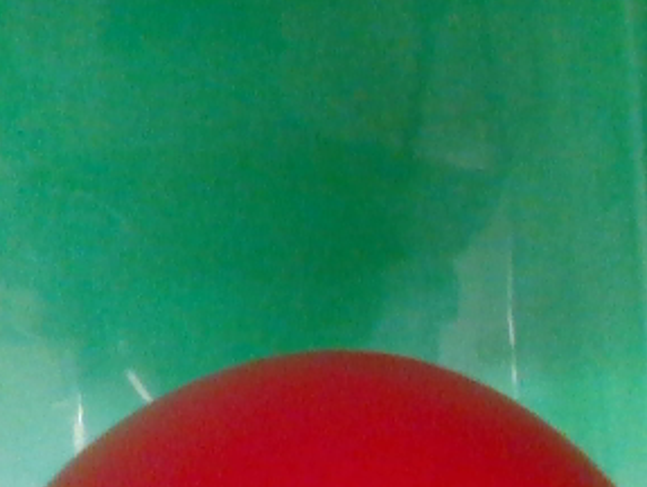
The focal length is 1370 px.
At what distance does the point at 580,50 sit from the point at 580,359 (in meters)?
0.051

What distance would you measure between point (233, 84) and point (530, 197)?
0.051 meters

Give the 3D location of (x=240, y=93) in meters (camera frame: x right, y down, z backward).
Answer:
(-0.013, -0.023, -0.214)

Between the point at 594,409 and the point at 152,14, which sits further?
the point at 594,409

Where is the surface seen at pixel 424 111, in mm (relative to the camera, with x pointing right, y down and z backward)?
(16, -21, -217)

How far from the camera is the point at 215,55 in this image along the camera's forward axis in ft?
0.697

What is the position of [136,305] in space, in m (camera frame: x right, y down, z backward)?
(-0.030, 0.010, -0.220)

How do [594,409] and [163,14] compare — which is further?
[594,409]

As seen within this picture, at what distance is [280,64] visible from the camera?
21.4cm

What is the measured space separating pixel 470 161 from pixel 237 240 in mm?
39

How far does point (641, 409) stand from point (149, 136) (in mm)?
94

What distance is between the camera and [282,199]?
21.8 cm

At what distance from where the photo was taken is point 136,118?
213 millimetres

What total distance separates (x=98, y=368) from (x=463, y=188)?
6.5 centimetres

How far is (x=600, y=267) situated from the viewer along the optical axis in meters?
0.225

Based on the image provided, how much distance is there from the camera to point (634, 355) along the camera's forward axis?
9.03 inches

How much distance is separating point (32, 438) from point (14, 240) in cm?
3.3

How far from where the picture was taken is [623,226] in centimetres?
22.4

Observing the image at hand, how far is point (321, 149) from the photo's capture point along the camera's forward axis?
21.7 cm

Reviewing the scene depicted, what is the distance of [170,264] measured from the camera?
21.9 cm
